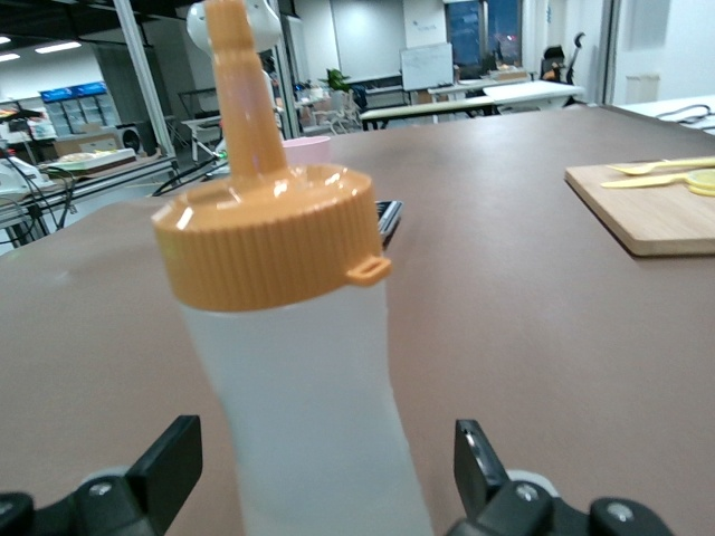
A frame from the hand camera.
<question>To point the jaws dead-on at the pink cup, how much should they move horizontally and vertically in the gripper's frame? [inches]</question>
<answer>You'd go 2.2in to the left and 6.3in up.</answer>
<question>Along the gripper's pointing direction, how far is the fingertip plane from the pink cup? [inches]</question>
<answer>Close to 14.8in.</answer>
